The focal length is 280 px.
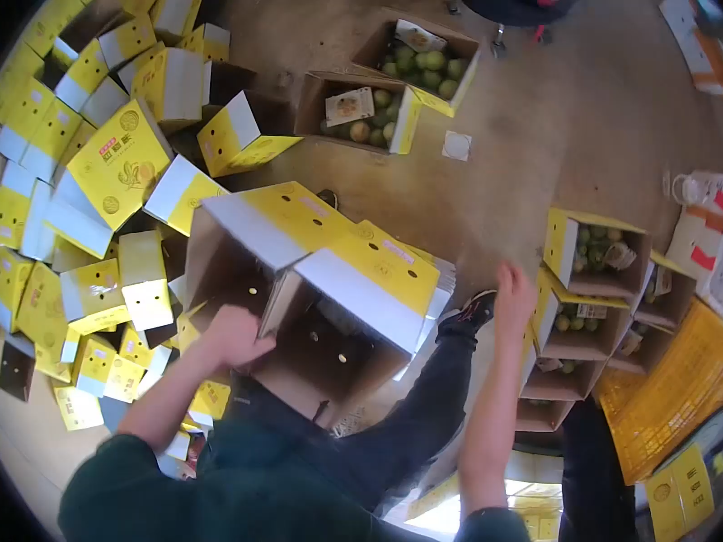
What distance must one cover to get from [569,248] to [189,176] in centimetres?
101.8

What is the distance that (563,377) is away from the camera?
756mm

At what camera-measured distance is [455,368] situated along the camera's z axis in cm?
71.1

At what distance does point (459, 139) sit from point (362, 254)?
601 millimetres

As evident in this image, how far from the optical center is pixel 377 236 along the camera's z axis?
1.667 ft

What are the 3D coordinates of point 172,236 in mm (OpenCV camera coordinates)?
(-710, -124, 855)

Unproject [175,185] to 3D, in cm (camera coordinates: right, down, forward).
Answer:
(-49.5, -22.0, 58.4)

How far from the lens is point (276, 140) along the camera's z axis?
0.808 meters

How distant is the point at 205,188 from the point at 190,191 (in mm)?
47

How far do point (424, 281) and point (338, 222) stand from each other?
19.1 cm

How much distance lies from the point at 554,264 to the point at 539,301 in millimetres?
144

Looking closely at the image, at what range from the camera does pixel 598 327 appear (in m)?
0.644

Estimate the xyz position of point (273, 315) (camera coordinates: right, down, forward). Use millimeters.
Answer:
(-125, 63, 378)

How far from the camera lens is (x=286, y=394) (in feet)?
1.548

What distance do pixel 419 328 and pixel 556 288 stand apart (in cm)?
56.0

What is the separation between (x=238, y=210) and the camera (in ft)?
1.309

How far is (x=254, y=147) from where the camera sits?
76.7 cm

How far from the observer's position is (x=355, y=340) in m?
0.643
